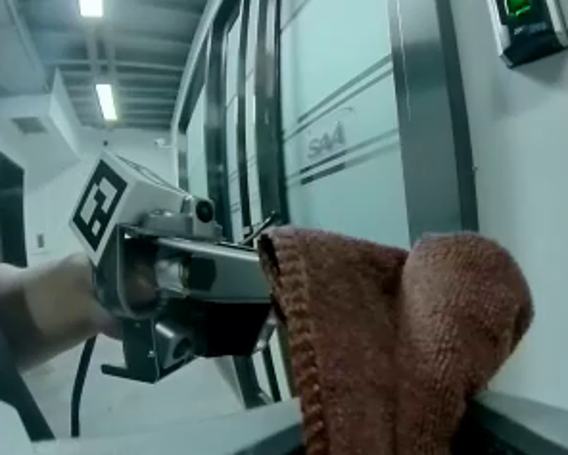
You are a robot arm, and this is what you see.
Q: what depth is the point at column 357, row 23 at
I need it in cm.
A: 64.6 centimetres
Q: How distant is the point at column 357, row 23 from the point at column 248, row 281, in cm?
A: 74.1 centimetres
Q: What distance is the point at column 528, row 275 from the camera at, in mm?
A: 263 millimetres
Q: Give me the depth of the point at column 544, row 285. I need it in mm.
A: 244 millimetres
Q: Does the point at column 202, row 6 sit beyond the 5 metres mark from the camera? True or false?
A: false
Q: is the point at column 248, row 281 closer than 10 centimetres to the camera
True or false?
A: false
